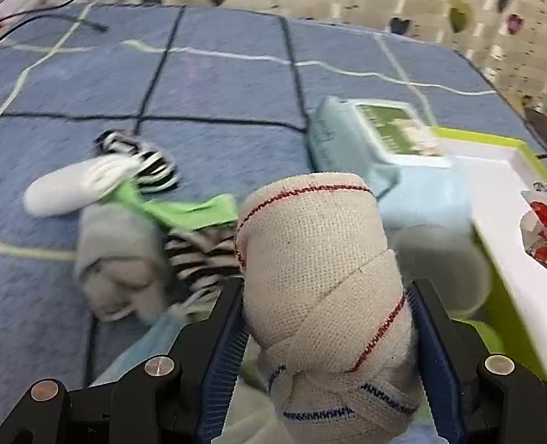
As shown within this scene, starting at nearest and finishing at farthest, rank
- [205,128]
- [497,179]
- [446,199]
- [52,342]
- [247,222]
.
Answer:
1. [247,222]
2. [52,342]
3. [446,199]
4. [205,128]
5. [497,179]

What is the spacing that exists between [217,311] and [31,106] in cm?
36.8

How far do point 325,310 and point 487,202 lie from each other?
0.345 meters

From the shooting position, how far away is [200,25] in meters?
0.517

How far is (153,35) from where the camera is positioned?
1.581 feet

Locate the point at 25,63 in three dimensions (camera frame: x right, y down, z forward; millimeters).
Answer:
(-312, -182, 398)

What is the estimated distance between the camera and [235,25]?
1.754 feet

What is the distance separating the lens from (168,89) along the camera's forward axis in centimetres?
40.2

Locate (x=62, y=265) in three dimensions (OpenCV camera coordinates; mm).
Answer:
(-147, 32, 251)

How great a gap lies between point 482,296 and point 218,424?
0.195 m

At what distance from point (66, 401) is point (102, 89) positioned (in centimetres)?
38.4

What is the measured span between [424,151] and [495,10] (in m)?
0.582

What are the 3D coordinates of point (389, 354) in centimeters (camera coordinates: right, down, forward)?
(2.7, 3.2, 9.0)

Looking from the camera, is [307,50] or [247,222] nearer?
[247,222]

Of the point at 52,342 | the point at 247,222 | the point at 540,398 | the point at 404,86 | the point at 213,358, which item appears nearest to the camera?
the point at 540,398

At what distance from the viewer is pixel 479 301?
0.215 m

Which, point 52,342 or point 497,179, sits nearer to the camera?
point 52,342

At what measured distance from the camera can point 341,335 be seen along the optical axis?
9.0cm

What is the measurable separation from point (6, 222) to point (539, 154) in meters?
0.584

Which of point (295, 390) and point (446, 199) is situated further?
point (446, 199)

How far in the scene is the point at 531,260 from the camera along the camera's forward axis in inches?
12.64

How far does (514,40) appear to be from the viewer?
28.54 inches

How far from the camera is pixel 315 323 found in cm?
9.2
